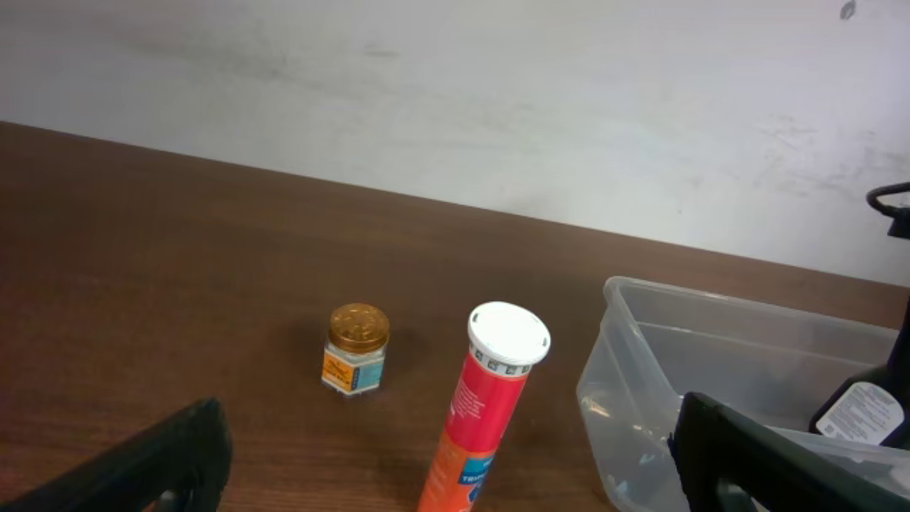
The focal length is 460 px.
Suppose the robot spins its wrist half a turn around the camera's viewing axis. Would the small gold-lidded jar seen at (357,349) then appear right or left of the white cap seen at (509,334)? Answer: right
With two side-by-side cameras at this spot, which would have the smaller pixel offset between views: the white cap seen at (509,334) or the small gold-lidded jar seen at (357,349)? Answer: the small gold-lidded jar
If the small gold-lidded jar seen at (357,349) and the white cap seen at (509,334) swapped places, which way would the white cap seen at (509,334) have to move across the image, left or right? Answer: left
